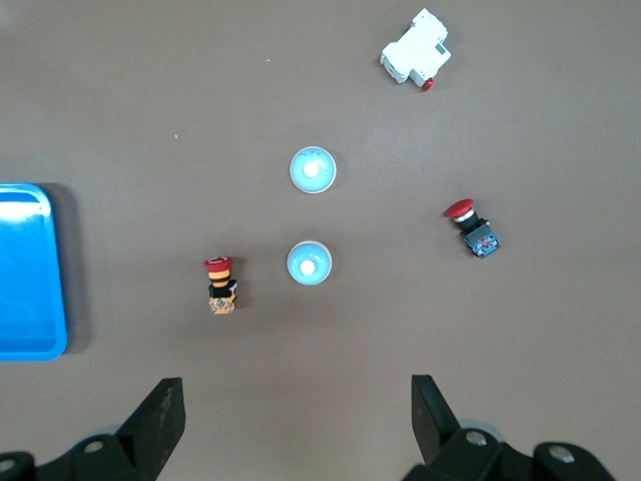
Query: How do the spot at column 122, row 458 and the spot at column 102, row 22 compare, which is closer to the camera?
A: the spot at column 122, row 458
B: the spot at column 102, row 22
Result: A: the spot at column 122, row 458
Query: What's the depth of the spot at column 146, row 462 in this frame?
A: 0.333 m
B: 0.119 m
C: 0.236 m
D: 0.167 m
Result: B: 0.119 m
Query: What is the depth value of the spot at column 344, row 424?
A: 0.153 m
B: 0.302 m
C: 0.596 m
Result: C: 0.596 m
Query: Camera distance of the spot at column 587, row 443?
A: 0.579 m
B: 0.414 m
Result: A: 0.579 m
Query: Depth reading at the spot at column 550, row 370?
A: 0.566 m
B: 0.278 m
Result: A: 0.566 m
Query: What's the z-distance of the spot at column 180, row 27 from the camera?
A: 0.208 m
B: 0.836 m
C: 0.330 m
D: 0.526 m
Result: D: 0.526 m
